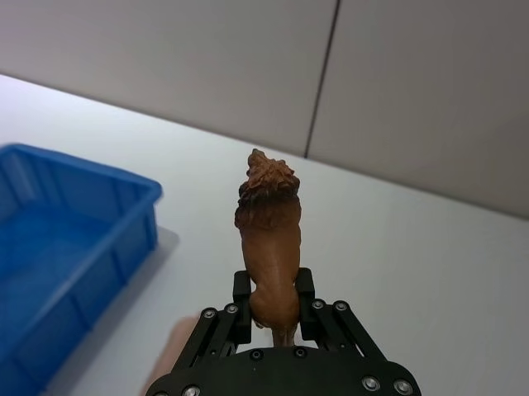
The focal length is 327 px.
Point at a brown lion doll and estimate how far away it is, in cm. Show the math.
Location: (267, 231)
Edges: (242, 246), (299, 248)
Span in pixels = √((299 - 242)² + (248 - 246)²) = 57 px
Actual span ≈ 3.0 cm
Distance = focal length × actual span / span in pixels = 327 × 3.0 / 57 = 17.2 cm
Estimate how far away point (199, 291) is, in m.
0.300
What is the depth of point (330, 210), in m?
0.409
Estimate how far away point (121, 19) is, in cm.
48.5
